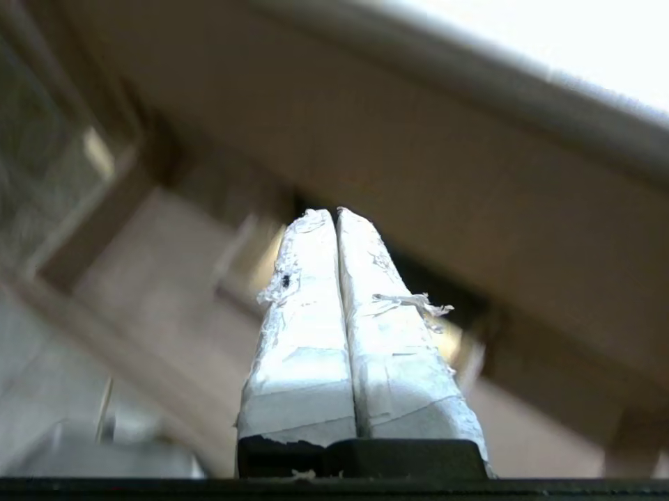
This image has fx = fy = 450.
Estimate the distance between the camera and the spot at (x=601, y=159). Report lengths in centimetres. 35.5 centimeters
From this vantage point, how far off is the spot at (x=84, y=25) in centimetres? 61.6 centimeters
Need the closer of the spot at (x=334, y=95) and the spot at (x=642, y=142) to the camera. the spot at (x=642, y=142)
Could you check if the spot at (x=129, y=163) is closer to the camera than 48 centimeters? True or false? false
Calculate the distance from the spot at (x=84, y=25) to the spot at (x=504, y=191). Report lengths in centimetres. 60.3 centimeters
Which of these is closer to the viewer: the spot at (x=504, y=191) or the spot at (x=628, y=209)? the spot at (x=628, y=209)
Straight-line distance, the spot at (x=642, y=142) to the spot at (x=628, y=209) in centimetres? 8.1 centimeters
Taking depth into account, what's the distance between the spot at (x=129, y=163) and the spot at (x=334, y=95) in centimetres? 47.7 centimeters
